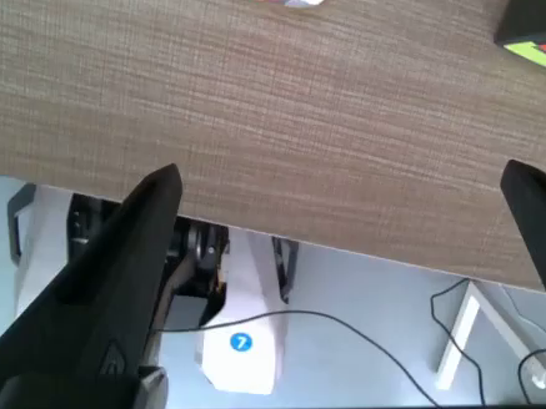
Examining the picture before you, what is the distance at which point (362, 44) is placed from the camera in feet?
0.758

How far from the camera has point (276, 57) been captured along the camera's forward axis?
23.7cm

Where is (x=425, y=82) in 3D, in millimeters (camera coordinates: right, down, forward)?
(91, -73, 234)

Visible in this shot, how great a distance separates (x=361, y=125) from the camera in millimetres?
245

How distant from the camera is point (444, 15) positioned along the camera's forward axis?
22.3 cm

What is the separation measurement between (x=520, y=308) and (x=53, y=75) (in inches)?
44.59

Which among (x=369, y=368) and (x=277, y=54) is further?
(x=369, y=368)

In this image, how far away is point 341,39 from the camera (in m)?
0.231

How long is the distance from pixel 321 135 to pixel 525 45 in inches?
4.67

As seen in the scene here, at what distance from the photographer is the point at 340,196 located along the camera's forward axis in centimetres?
25.8

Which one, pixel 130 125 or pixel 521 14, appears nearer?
pixel 521 14

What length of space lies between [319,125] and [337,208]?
0.180ft

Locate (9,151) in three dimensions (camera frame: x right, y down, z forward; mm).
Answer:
(-162, -33, 266)

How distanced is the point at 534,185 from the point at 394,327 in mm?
1076

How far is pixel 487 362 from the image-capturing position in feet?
3.648

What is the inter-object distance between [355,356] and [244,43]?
41.56 inches

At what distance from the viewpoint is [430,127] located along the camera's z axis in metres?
0.242

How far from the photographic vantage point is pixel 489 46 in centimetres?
22.6

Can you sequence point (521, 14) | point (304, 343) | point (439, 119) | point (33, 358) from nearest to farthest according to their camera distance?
point (33, 358)
point (521, 14)
point (439, 119)
point (304, 343)

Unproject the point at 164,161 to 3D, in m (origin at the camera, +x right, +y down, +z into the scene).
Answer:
(-0.066, -0.027, 0.260)

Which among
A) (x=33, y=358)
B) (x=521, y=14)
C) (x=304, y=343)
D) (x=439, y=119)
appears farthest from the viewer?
(x=304, y=343)

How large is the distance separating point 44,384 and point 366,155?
0.216 metres

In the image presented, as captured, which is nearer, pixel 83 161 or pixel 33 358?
pixel 33 358
